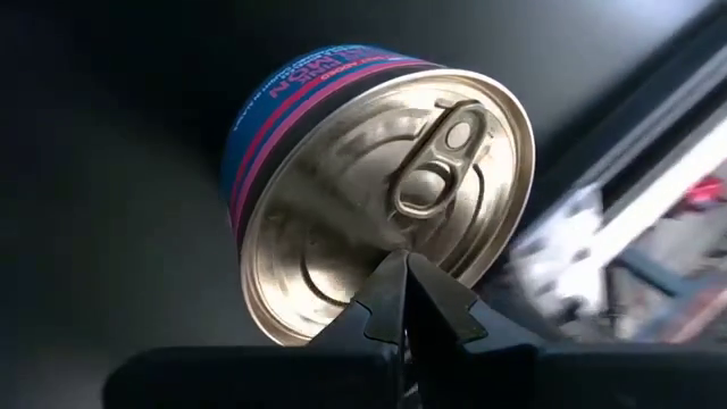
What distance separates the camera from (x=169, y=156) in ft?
0.336

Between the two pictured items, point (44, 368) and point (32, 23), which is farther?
point (44, 368)

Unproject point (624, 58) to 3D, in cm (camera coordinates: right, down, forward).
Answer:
(12.1, -7.0, 17.3)

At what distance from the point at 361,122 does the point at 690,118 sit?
0.809 feet

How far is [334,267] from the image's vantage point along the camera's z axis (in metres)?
0.106

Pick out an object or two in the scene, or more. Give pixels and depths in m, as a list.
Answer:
- gold pull-tab lid (381, 188): 0.100 m

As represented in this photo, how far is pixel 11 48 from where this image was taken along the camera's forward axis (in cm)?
7.6

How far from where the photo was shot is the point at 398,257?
0.099m

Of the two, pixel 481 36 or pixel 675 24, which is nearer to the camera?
pixel 481 36

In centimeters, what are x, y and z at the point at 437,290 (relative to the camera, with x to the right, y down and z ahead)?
(1.4, 1.8, 7.8)

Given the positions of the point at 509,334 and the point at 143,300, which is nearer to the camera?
the point at 509,334

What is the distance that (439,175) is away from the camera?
107 millimetres

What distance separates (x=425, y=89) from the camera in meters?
0.090

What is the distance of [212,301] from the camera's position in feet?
0.442

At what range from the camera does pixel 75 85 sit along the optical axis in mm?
85

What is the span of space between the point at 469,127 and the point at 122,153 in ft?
0.309

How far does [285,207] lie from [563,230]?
16.8 cm
